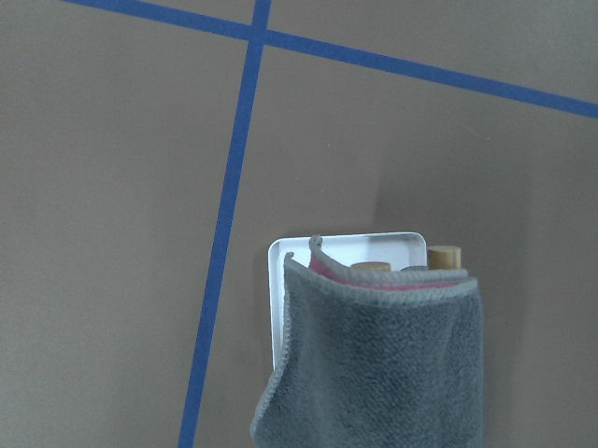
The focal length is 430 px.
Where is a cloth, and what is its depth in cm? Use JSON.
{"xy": [382, 364], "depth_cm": 15.8}
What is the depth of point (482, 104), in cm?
29.6
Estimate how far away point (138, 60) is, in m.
0.27
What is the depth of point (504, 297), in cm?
30.6
